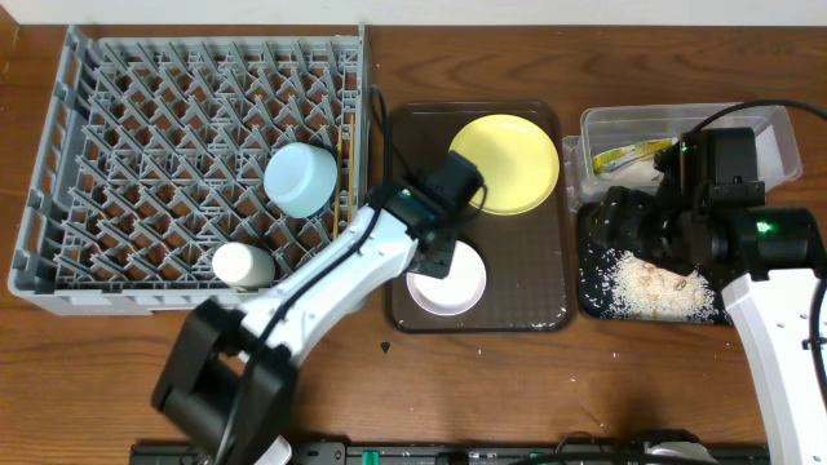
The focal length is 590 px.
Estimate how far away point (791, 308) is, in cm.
44.0
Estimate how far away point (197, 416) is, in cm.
45.6
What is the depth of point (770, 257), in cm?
45.6
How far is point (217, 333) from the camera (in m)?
0.433
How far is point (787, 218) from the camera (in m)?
0.469
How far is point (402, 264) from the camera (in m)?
0.554
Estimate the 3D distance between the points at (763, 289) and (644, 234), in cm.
19.1
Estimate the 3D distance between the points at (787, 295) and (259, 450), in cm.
42.6
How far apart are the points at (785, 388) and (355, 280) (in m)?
0.334
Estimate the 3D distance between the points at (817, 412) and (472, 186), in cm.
37.2
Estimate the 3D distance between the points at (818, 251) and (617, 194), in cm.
22.5
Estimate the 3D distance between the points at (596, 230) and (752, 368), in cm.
23.2
